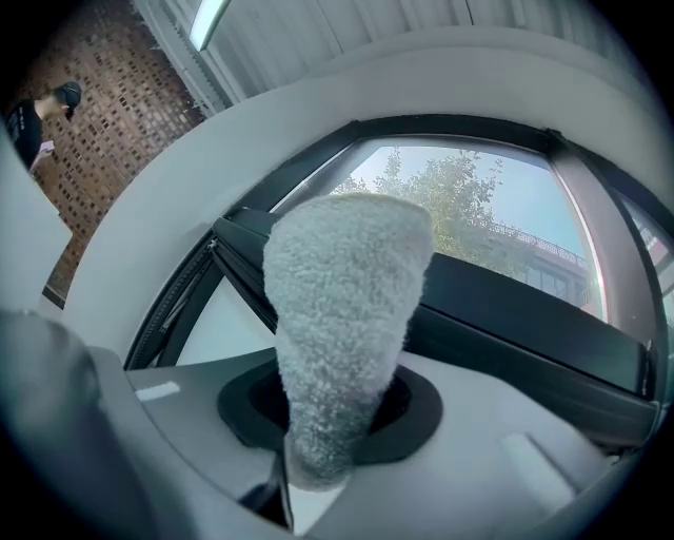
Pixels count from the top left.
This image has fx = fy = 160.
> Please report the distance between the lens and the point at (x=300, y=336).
6.3 cm.
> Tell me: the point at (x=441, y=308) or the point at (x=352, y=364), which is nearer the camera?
The point at (x=352, y=364).
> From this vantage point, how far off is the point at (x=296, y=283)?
6.6 cm.
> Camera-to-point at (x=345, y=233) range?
6.3 cm.
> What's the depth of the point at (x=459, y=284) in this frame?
10.5 cm.
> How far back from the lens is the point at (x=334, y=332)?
6.0 cm.
